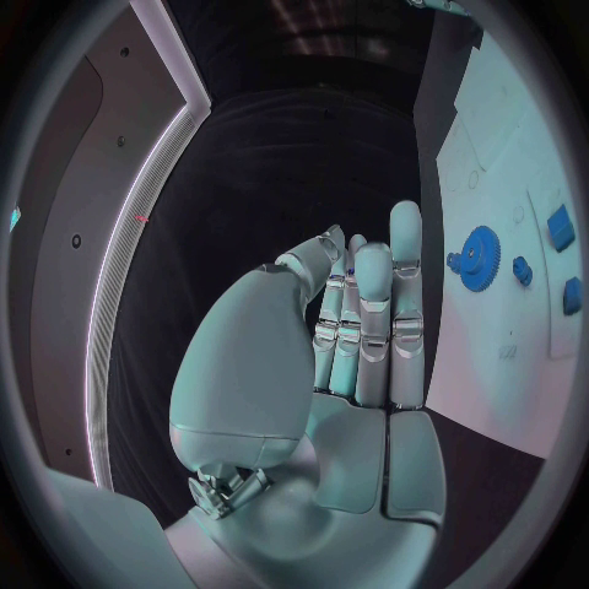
[request] What distance separates the spot at pixel <169, 379> from the camera? In metres, please.
[reply] From the lens, the spot at pixel <169, 379> is about 0.642 metres away.
[request] Need to know how much deeper the spot at pixel <177, 139> is than the spot at pixel <172, 260>. In metres, please.
[reply] The range offset of the spot at pixel <177, 139> beyond the spot at pixel <172, 260> is 0.218 metres.
[request] Camera distance of the spot at pixel <158, 410>? In metres, please.
[reply] The distance between the lens and the spot at pixel <158, 410> is 0.639 metres.
[request] i need the depth for the spot at pixel <183, 166>
In metres, please.
[reply] From the lens, the spot at pixel <183, 166> is about 0.979 metres away.
[request] How far does the camera sit from the spot at pixel <237, 144>? In metres, please.
[reply] From where the picture was taken, the spot at pixel <237, 144> is about 0.827 metres away.
[request] If I'm looking through this camera, how far away is the spot at pixel <284, 139>? In metres, please.
[reply] Looking through the camera, the spot at pixel <284, 139> is about 0.723 metres away.
